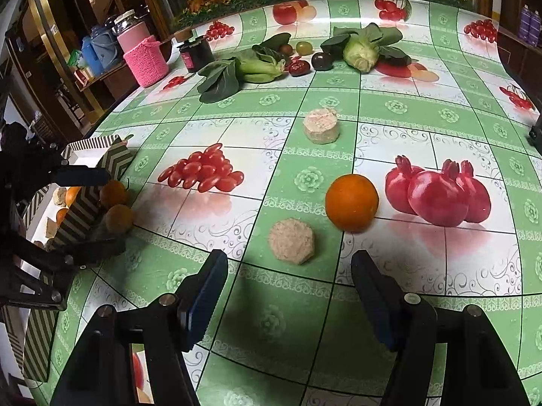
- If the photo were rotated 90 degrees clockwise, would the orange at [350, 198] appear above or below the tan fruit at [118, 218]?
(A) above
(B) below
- (B)
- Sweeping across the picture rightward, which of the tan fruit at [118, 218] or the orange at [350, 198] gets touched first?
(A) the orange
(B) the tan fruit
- (B)
